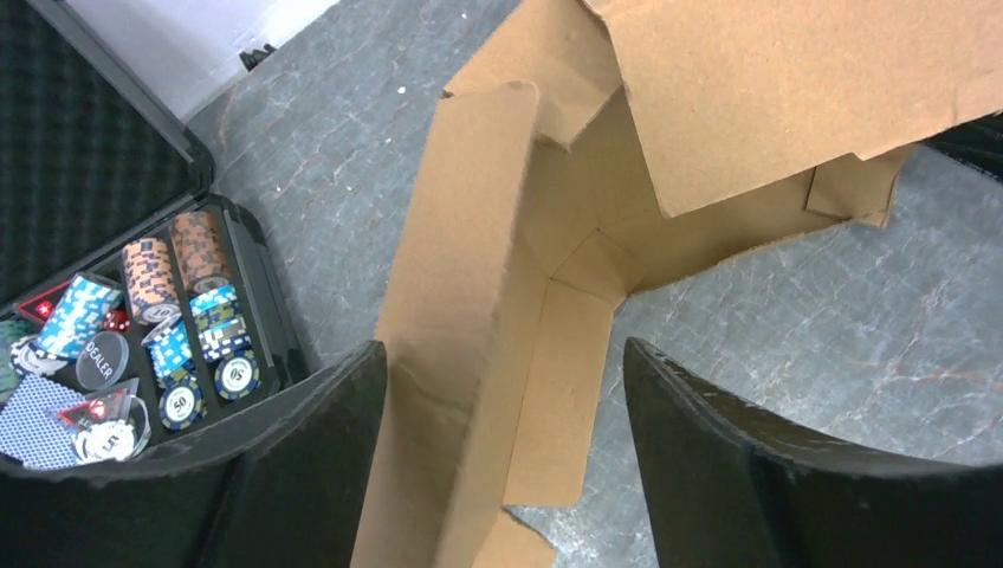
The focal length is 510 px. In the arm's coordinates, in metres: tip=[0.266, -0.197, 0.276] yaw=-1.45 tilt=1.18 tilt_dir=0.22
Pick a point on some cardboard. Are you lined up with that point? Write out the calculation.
Cardboard: at (662, 135)
Spot straight below the gripper: (502, 349)
Error right in the picture ≈ 0.050 m
Error up in the picture ≈ 0.059 m
Picture right, in the arm's axes = (cos(yaw), sin(yaw)) = (cos(-1.45), sin(-1.45)) = (0.121, -0.993)
Picture up, in the arm's axes = (-sin(yaw), cos(yaw)) = (0.993, 0.121)
Move = error right × picture right + error up × picture up = 0.050 × (0.121, -0.993) + 0.059 × (0.993, 0.121) = (0.065, -0.043) m
New position = tip + move = (0.266, -0.197) + (0.065, -0.043) = (0.331, -0.240) m
Distance to move = √(0.065² + (-0.043)²) = 0.078 m
Lined up (within 0.02 m)? 0.078 ≥ 0.02, so no
